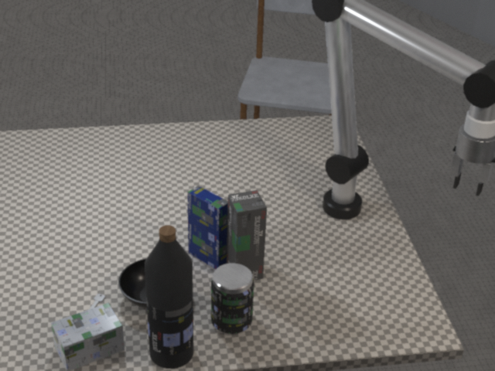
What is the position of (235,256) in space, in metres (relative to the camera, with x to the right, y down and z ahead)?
(-0.026, 0.153, 1.737)

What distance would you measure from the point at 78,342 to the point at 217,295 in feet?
0.928

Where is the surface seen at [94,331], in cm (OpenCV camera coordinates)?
(-29.5, 28.3, 155.4)

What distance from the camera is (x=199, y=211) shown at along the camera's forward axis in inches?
69.36

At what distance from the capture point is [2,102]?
13.858 ft

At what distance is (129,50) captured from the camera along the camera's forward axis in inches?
187.77

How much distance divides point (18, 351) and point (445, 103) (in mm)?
3250

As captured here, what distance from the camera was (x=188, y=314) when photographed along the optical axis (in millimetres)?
1517

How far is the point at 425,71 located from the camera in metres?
4.661

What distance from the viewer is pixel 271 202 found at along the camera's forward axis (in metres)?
2.032

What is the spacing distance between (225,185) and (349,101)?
42.9 cm

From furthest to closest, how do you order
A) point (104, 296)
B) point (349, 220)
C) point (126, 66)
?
point (126, 66)
point (349, 220)
point (104, 296)

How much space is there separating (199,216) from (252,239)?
0.137 meters

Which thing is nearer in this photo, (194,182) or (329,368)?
(329,368)

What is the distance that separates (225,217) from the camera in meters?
1.747

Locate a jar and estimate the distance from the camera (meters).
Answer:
(232,298), 1.592 meters

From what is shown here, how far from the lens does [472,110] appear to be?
5.315ft

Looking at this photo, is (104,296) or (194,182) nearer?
(104,296)
